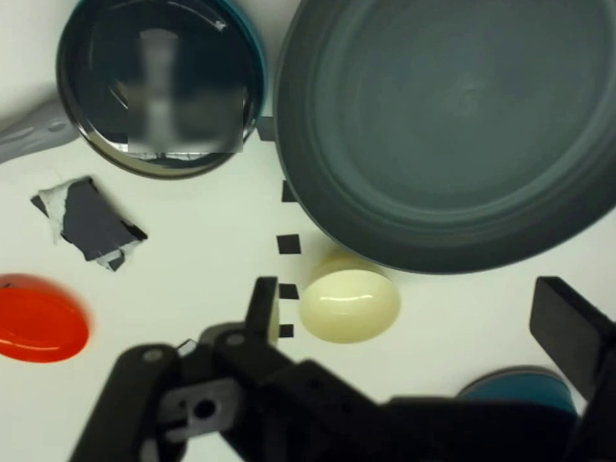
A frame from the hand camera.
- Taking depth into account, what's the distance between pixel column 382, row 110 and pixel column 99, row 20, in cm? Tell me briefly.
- Measured in 3D, the distance from pixel column 382, row 110 to pixel column 99, row 20 is 17.4 cm.
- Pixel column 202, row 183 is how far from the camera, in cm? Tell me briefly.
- Measured from the camera, pixel column 202, row 183 is 34.3 cm away.
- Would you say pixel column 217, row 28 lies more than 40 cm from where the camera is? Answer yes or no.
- No
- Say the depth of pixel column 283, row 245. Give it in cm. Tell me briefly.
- Along the camera's viewing axis, pixel column 283, row 245 is 37.8 cm out.
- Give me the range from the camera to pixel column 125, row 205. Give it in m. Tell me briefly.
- Pixel column 125, row 205 sits 0.353 m from the camera.
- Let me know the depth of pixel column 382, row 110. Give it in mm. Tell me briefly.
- Pixel column 382, row 110 sits 310 mm from the camera.
